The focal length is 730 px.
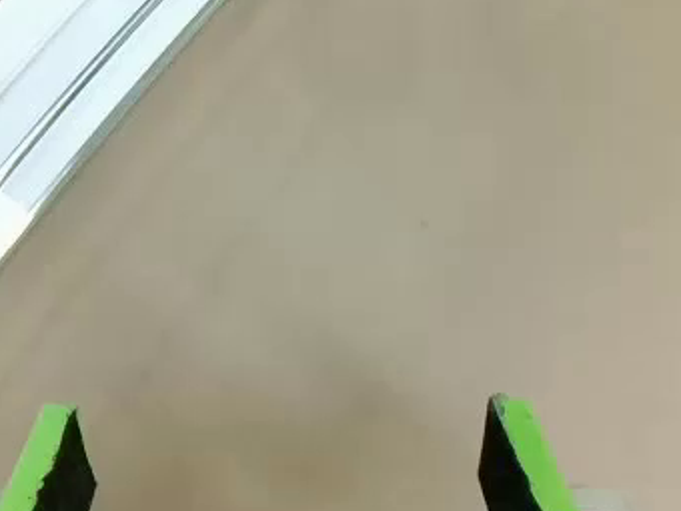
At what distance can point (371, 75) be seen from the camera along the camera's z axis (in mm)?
274

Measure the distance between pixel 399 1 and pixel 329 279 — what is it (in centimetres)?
11.5

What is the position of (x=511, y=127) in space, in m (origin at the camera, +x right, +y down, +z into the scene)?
(0.069, -0.051, 0.285)

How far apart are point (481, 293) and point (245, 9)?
141mm

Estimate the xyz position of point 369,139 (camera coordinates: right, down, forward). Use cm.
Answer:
(1.1, -4.3, 27.1)

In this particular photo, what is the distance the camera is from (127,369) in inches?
9.59

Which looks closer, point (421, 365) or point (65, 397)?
point (65, 397)

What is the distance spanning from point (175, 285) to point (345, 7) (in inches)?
4.95

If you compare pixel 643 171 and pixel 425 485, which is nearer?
pixel 425 485

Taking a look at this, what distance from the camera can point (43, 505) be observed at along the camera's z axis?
10.7 cm

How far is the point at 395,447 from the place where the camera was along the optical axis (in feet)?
0.859

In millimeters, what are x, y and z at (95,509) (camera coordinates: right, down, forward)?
(-84, 90, 236)

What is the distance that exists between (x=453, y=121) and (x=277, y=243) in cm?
8.5

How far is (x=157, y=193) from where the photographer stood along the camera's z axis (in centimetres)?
25.2

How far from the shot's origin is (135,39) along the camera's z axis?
252mm

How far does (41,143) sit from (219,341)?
3.70 inches

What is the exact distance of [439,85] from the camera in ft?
0.919

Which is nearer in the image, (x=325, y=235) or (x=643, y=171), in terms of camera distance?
(x=325, y=235)

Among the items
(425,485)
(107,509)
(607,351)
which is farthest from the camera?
(607,351)

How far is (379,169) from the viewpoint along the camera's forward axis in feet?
0.890

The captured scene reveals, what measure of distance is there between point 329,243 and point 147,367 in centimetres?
7.8

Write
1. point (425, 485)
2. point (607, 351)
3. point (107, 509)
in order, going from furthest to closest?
point (607, 351) > point (425, 485) > point (107, 509)

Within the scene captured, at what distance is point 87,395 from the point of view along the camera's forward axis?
0.786ft
